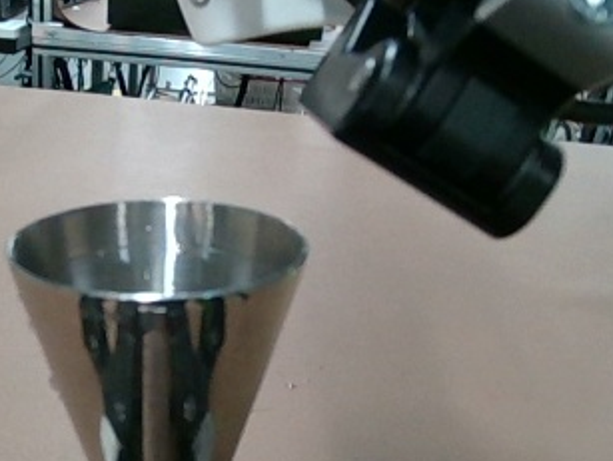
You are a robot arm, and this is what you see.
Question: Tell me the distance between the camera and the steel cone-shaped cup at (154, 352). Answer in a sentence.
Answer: The camera is separated from the steel cone-shaped cup at (154, 352) by 10.3 centimetres.

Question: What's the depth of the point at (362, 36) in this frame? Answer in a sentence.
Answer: The z-distance from the camera to the point at (362, 36) is 17.7 centimetres.

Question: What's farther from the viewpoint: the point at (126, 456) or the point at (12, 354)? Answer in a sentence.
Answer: Of the point at (126, 456) and the point at (12, 354), the more distant from the viewpoint is the point at (12, 354).

